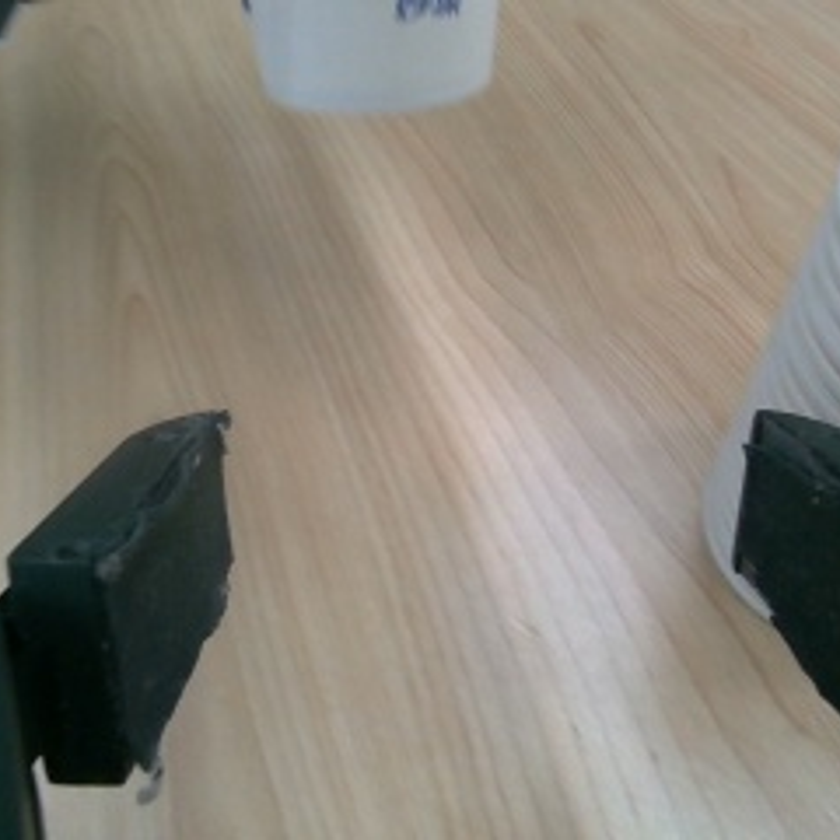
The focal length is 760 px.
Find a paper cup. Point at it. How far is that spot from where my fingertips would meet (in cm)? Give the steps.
Where the fingertips would meet: at (481, 463), depth: about 11.2 cm
Paper cup: at (355, 54), depth: about 15.1 cm
Ahead = object depth - fingertip depth = 15.1 - 11.2 = 3.9 cm
Right of the fingertips: about -2.2 cm
Down from the fingertips: about -7.9 cm
Total distance = sqrt(ahead^2 + right^2 + down^2) = sqrt(3.9^2 + (-2.2)^2 + (-7.9)^2) = 9.1 cm
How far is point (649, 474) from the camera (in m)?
0.21
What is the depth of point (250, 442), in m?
0.23
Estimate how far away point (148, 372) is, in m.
0.25
